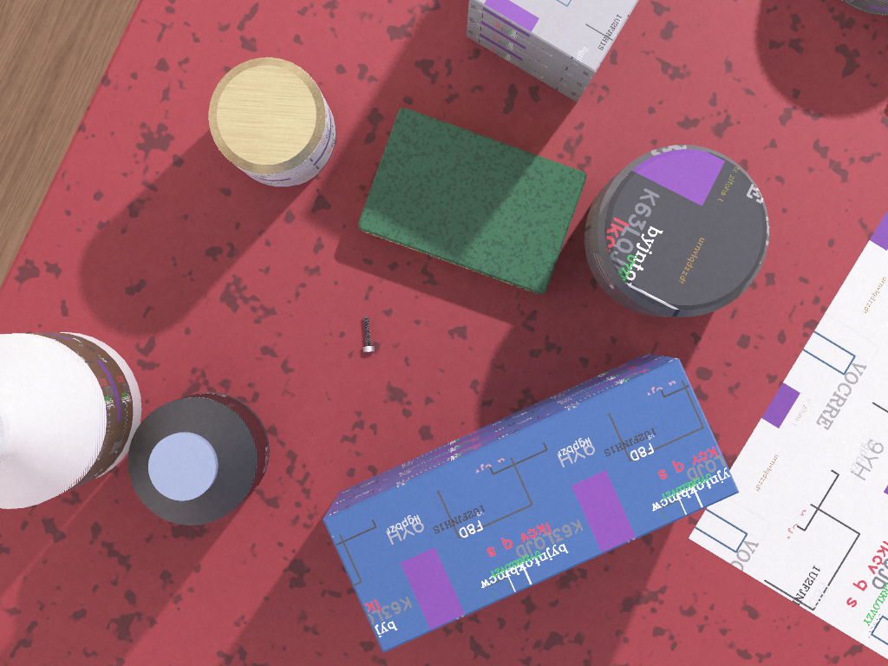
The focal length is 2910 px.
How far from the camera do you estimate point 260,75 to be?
1313mm

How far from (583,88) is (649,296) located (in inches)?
4.80

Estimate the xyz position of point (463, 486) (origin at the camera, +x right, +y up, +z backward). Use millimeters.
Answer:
(8, -66, -1247)

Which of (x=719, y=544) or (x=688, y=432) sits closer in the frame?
(x=688, y=432)

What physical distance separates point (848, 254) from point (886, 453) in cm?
10.1

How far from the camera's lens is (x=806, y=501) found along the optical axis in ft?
4.750

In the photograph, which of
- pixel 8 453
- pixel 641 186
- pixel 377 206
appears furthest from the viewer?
pixel 377 206

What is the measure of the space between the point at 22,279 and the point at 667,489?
0.377m

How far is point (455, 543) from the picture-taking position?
1.247 metres

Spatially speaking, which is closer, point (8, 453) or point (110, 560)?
point (8, 453)

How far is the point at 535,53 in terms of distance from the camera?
1.338m

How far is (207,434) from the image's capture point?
131.3cm

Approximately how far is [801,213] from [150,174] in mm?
324

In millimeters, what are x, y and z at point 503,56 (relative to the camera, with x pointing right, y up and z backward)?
(29, 136, -1439)

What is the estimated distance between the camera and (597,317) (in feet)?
4.750

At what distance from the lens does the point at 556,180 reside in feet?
4.653

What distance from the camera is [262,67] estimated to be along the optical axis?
1.313 m
